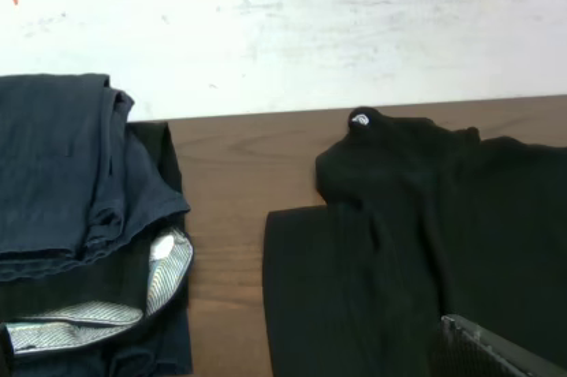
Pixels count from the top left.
How big is the sideways gap from the hand to the black cloth located at (489, 231), and which way (mm)?
right by 224 millimeters
Along the approach axis only, how far from the fingertips to the black cloth located at (489, 231) (mm)?
about 243 millimeters
